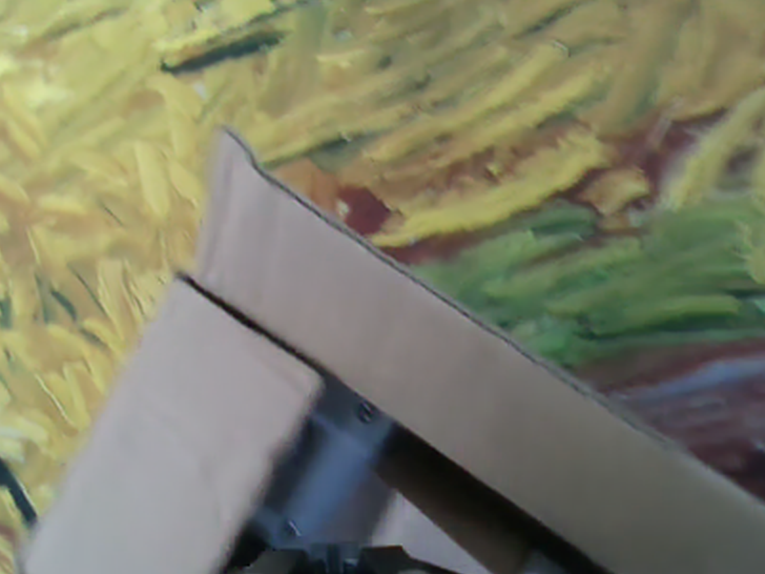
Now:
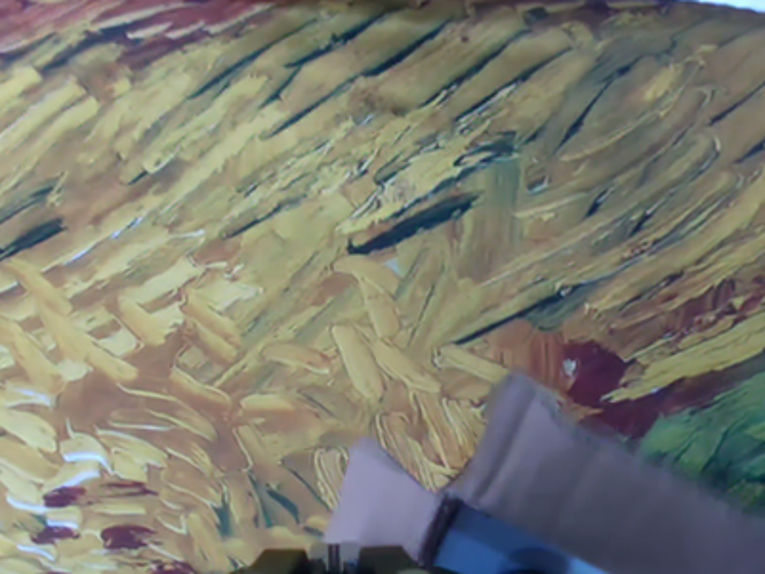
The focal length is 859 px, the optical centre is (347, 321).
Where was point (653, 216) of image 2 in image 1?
[436, 78]
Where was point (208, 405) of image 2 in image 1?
[7, 199]
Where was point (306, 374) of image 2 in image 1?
[104, 183]
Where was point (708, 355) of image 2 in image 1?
[462, 214]
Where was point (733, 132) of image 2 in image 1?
[517, 9]
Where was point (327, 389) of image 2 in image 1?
[120, 200]
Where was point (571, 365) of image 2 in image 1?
[343, 207]
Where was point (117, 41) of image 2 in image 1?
out of view
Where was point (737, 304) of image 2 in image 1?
[494, 170]
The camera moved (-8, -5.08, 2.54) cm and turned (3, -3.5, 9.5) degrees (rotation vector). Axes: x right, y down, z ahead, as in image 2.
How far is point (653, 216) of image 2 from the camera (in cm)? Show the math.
Match in image 1: (436, 78)
Lens distortion: small
Corrected for the turn = (436, 78) rotated by (-3, 3.5, -9.5) degrees = (450, 109)
Parallax in x = 450 - 653 = -203 px
Pixels from centre = 450 - 347 = 103 px
Depth = (focal length * move right - pixels from centre * move ahead) / parallax = (859 * (-8) - 103 * 2.54) / (-203) = (-6872 - 261.62) / (-203) = -7133.62 / (-203) = 35.1 cm
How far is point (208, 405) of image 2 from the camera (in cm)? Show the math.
Match in image 1: (7, 199)
Lens distortion: small
Corrected for the turn = (7, 199) rotated by (-3, 3.5, -9.5) degrees = (56, 298)
Parallax in x = 56 - 208 = -152 px
Pixels from centre = 56 - 347 = -291 px
Depth = (focal length * move right - pixels from centre * move ahead) / parallax = (859 * (-8) - (-291) * 2.54) / (-152) = (-6872 - (-739.14)) / (-152) = -6132.86 / (-152) = 40.3 cm
